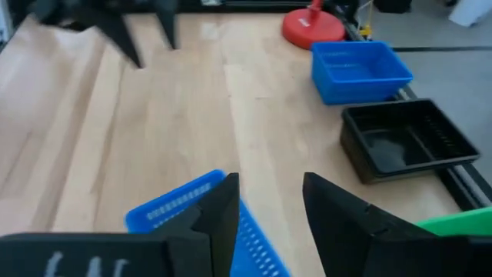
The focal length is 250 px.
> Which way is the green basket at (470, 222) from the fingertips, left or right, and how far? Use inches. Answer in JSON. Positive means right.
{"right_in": 9.5}
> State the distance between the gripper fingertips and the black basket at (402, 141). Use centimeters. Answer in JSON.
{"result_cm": 37.8}
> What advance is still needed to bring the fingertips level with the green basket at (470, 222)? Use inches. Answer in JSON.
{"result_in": 5.3}
